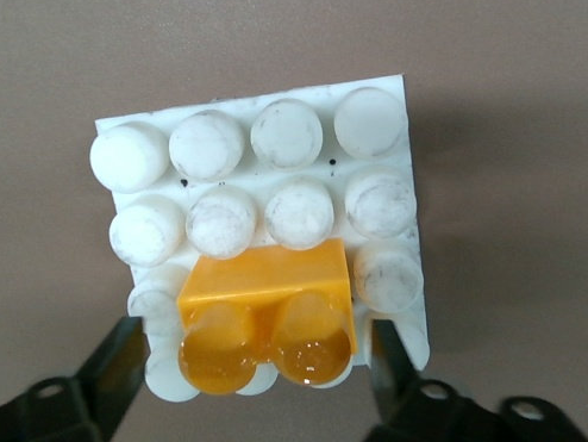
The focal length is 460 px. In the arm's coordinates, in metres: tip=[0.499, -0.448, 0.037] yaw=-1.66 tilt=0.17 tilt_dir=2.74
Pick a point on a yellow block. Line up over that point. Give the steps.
Yellow block: at (267, 317)
Going straight down, the gripper lands at: (258, 335)
Gap right in the image ≈ 0.004 m
Gap up in the image ≈ 0.010 m
Image right, in the arm's axes = (cos(yaw), sin(yaw)) = (cos(-1.66), sin(-1.66)) = (-0.089, -0.996)
Image up, in the arm's axes = (-sin(yaw), cos(yaw)) = (0.996, -0.089)
Move = gap right × image right + gap up × image up = 0.004 × (-0.089, -0.996) + 0.010 × (0.996, -0.089) = (0.010, -0.005) m
New position = tip + move = (0.499, -0.448) + (0.010, -0.005) = (0.509, -0.453) m
Length of the move = √(0.010² + (-0.005)²) = 0.011 m
Lined up to begin with (within 0.02 m)? 0.011 < 0.02, so yes
